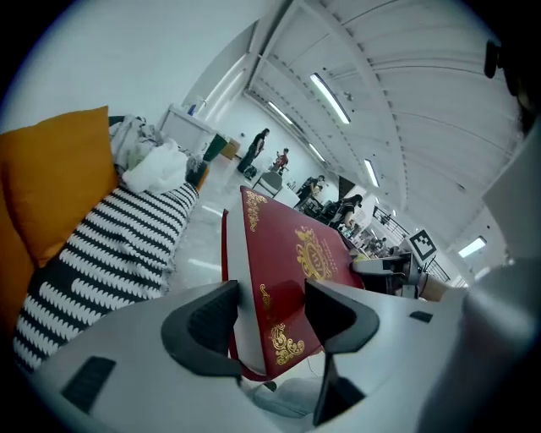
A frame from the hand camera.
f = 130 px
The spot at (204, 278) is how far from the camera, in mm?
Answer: 798 millimetres.
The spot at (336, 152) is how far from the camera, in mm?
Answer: 4214 millimetres.
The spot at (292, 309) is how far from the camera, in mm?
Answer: 91 millimetres.
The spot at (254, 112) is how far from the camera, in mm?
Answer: 4162 millimetres.
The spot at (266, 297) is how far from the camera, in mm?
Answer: 79 millimetres.
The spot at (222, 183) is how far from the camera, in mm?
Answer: 2262 millimetres.
